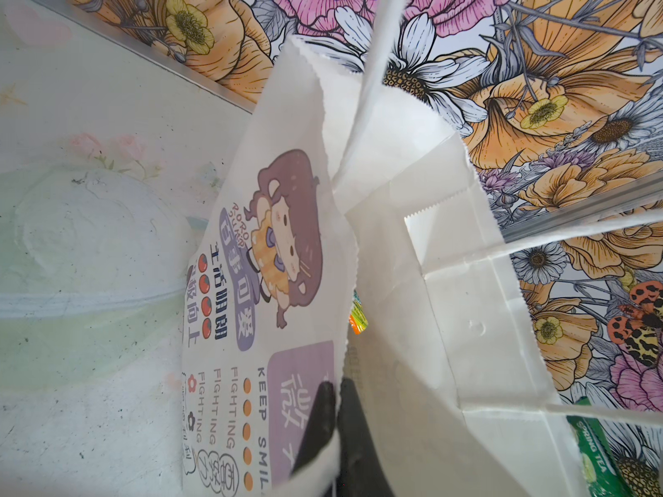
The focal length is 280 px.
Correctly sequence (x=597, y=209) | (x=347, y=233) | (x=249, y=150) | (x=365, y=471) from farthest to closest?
(x=597, y=209) → (x=249, y=150) → (x=347, y=233) → (x=365, y=471)

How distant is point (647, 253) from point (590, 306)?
0.142 m

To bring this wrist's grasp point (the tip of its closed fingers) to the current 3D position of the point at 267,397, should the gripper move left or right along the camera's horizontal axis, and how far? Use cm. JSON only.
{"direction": "left", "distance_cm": 3.0}

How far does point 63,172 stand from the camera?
27.8cm

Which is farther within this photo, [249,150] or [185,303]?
[185,303]

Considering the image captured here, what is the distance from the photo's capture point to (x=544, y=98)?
41.9 cm

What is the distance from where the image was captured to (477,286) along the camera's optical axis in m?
0.171

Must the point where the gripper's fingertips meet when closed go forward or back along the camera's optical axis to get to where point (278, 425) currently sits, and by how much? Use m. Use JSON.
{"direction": "forward", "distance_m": 0.024}

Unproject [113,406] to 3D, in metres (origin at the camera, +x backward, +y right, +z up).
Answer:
(-0.249, -0.188, -0.128)

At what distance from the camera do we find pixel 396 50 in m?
0.369

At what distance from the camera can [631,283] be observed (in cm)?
57.0

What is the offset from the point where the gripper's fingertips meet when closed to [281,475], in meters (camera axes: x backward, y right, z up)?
(-0.021, -0.022, -0.038)

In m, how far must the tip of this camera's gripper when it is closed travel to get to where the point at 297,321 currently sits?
0.029

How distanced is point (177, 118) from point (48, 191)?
0.515 feet

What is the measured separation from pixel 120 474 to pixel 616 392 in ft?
2.683

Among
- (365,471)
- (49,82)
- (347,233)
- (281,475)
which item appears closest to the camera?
(365,471)

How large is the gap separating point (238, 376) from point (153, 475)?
18.1 cm

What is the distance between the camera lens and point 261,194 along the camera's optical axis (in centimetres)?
13.3

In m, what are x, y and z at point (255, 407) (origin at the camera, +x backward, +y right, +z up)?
(-0.140, -0.037, -0.073)

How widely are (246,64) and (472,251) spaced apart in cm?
40.1

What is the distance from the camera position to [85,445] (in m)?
0.233

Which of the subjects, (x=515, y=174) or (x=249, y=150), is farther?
(x=515, y=174)

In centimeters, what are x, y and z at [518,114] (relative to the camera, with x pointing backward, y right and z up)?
(-44.6, 30.9, 20.8)

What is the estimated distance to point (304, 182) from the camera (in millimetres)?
102

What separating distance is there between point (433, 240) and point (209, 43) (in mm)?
398

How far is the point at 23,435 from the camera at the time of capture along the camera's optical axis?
218 millimetres

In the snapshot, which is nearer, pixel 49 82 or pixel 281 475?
pixel 281 475
